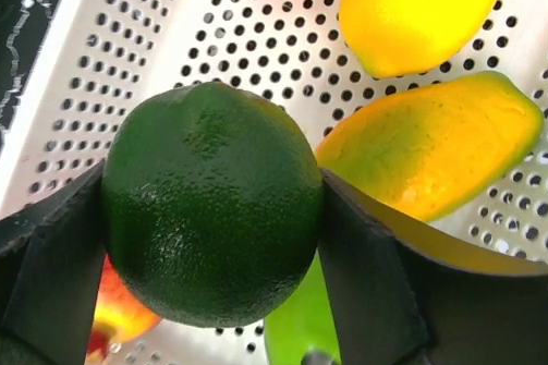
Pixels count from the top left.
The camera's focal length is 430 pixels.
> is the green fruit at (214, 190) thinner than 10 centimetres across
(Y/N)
Y
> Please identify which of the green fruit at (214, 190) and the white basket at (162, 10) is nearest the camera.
green fruit
